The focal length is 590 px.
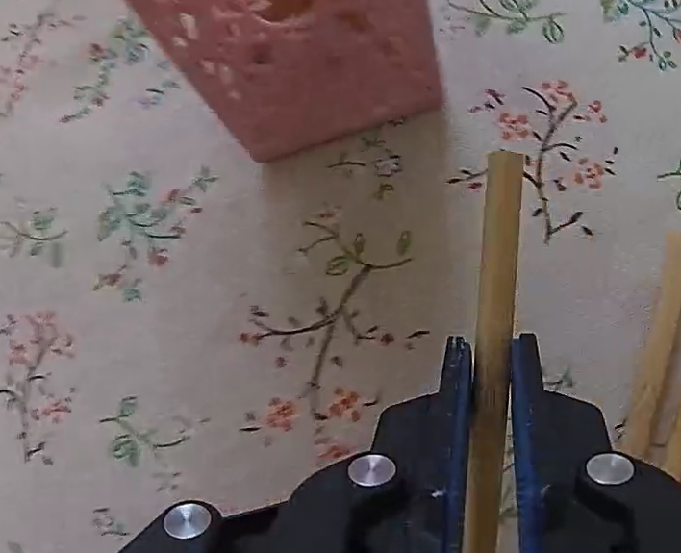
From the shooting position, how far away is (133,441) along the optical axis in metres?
0.187

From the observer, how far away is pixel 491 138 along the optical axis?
0.595 ft

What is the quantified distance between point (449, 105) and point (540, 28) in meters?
0.045

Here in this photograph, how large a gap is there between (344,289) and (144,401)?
0.257 ft

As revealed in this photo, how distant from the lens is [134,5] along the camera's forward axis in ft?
0.391

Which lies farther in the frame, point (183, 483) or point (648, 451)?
point (183, 483)

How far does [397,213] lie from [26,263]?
0.151 m

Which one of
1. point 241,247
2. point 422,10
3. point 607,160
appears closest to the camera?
point 422,10

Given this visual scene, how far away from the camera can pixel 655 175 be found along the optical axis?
0.540 feet

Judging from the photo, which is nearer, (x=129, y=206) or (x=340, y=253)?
(x=340, y=253)

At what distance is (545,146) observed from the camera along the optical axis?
0.577 feet

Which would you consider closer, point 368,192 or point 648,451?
point 648,451

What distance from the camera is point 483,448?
0.120 meters

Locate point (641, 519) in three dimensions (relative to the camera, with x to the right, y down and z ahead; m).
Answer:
(0.037, 0.033, 0.066)

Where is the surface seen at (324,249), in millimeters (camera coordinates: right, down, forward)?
(-5, -8, 186)

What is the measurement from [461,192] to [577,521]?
0.123 metres

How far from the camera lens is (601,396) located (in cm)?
15.4

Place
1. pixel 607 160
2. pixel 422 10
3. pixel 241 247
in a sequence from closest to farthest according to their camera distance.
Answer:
pixel 422 10, pixel 607 160, pixel 241 247

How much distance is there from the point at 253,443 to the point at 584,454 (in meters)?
0.115

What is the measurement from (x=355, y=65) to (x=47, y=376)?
15.5 centimetres

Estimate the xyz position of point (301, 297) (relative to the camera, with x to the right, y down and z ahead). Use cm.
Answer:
(-1.2, 0.7, 18.4)

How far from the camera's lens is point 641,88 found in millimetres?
173

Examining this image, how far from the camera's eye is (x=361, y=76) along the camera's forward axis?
16.4 centimetres
